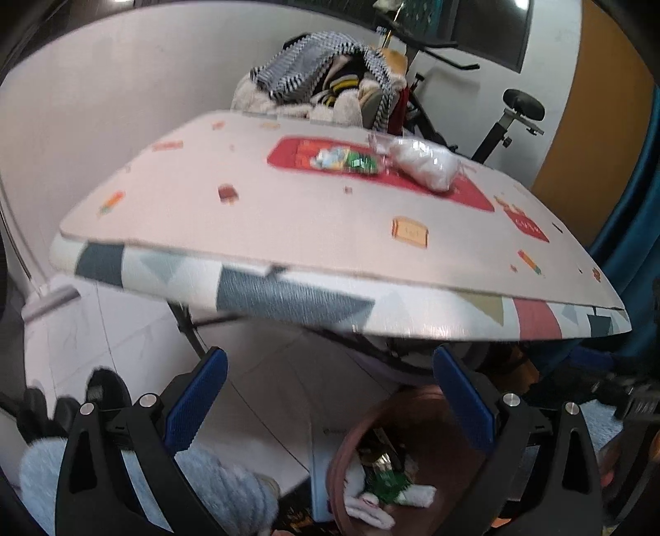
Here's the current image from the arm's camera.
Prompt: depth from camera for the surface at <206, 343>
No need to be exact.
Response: 25 in from the camera.

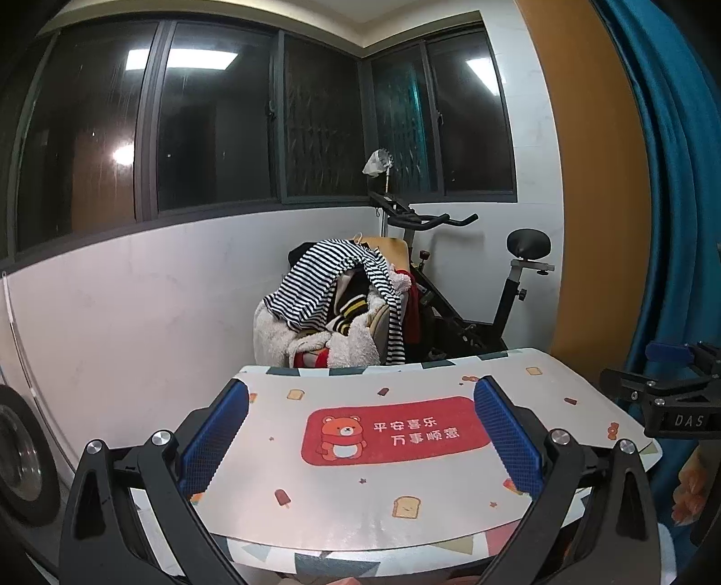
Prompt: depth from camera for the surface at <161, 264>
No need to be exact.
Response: 35 in from the camera.

